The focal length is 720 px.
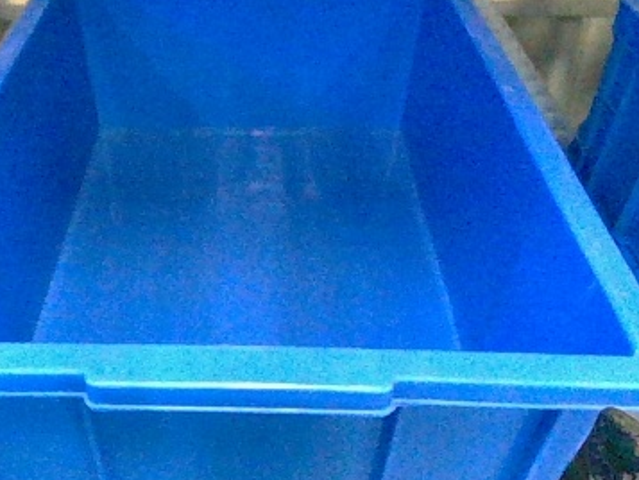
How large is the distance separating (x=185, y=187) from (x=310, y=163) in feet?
0.418

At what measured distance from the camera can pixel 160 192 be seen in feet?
2.168

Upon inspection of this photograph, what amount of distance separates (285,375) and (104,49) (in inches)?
21.06

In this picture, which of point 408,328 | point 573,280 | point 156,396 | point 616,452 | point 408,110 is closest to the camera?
point 616,452

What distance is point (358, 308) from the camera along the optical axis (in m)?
0.551

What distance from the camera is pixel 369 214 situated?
0.648 metres

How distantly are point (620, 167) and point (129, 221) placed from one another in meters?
0.425

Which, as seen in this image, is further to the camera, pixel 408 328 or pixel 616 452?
pixel 408 328

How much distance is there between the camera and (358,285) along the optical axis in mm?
572

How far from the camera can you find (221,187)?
26.53 inches

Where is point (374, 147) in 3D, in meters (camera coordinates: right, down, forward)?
(0.054, -0.094, 0.744)

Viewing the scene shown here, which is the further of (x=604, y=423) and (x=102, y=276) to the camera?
(x=102, y=276)

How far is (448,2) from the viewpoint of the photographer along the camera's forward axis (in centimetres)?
59.7

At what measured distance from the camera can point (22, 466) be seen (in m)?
0.315

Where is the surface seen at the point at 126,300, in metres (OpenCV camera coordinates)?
(-0.152, 0.047, 0.544)

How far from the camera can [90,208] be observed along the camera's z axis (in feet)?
2.087

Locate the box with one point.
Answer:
[244, 362]

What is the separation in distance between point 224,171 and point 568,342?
16.39 inches
